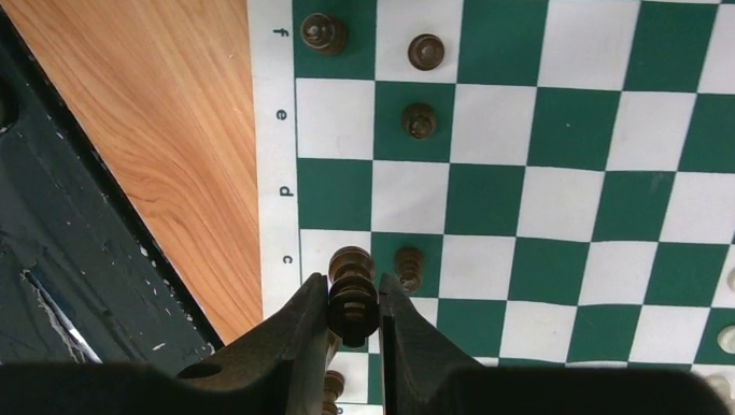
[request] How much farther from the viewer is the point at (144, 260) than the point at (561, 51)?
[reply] 4.2 cm
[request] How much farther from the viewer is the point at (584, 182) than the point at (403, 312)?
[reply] 11.8 cm
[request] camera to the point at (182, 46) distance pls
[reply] 21.3 cm
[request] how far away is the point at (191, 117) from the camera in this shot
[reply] 22.3 cm
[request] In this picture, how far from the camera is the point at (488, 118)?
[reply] 21.7 cm
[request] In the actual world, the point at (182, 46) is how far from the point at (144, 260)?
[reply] 11.3 cm
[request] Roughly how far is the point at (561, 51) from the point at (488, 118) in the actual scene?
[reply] 4.2 cm
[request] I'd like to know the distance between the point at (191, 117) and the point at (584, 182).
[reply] 19.2 cm
